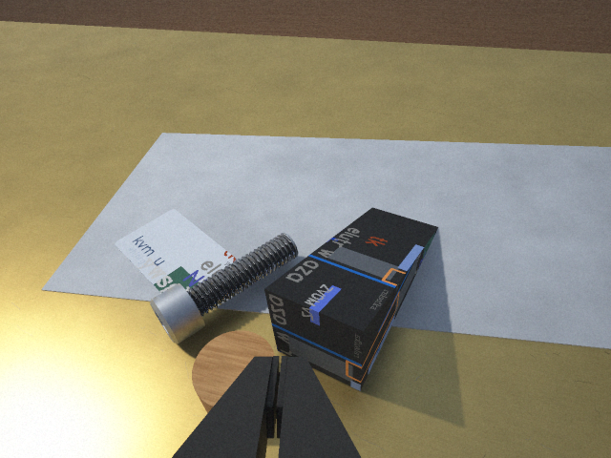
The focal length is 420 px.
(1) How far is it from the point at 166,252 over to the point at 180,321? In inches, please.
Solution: 3 inches
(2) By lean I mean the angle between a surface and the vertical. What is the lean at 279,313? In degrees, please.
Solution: 0 degrees
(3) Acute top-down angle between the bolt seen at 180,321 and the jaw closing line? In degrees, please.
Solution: 39 degrees
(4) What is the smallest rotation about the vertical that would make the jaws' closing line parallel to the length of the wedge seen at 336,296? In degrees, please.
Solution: 61 degrees
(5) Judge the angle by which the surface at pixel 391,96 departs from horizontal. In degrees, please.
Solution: 0 degrees
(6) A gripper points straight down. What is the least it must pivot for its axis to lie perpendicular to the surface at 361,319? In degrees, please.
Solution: 22 degrees
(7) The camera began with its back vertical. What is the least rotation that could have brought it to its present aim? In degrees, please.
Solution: 44 degrees
